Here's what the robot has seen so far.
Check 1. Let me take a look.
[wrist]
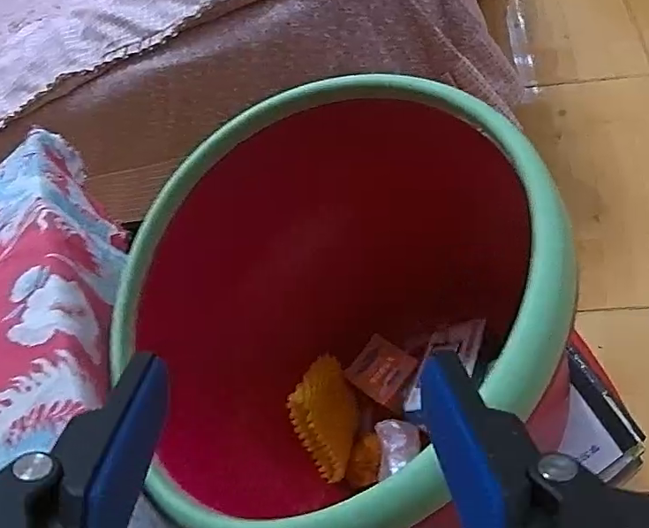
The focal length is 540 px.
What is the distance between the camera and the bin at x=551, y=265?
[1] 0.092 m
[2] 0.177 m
[2]
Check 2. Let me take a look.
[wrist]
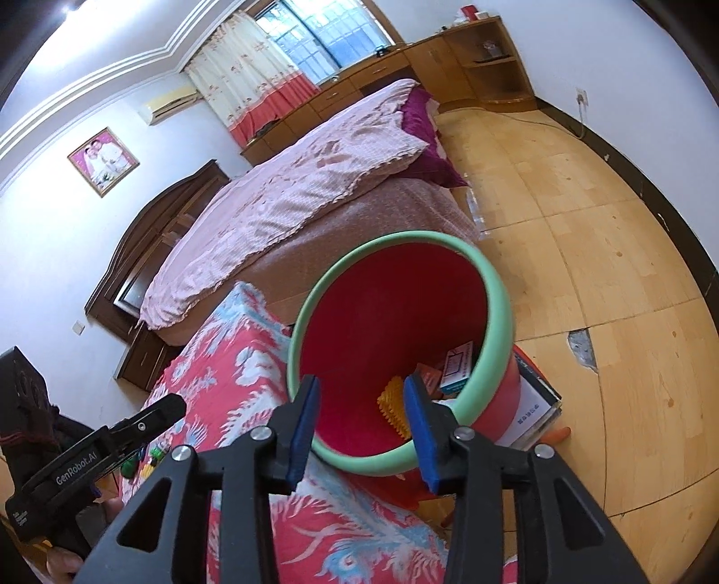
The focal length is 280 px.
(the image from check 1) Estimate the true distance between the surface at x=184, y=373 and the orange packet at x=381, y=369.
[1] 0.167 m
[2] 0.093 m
[1]
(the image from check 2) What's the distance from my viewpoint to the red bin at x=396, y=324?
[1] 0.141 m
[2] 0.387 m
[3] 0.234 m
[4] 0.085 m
[2]
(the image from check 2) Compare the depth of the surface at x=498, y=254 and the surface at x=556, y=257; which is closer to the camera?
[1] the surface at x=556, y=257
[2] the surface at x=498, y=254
[1]
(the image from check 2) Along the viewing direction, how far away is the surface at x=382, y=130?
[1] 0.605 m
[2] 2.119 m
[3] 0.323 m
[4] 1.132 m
[1]
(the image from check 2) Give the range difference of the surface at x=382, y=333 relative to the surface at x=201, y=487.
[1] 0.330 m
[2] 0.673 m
[1]
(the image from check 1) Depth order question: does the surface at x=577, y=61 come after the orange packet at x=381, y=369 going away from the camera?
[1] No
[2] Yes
[2]
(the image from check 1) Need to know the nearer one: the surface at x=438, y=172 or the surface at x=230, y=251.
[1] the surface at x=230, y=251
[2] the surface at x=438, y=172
[2]
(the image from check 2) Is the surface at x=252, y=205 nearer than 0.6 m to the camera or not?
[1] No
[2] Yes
[1]
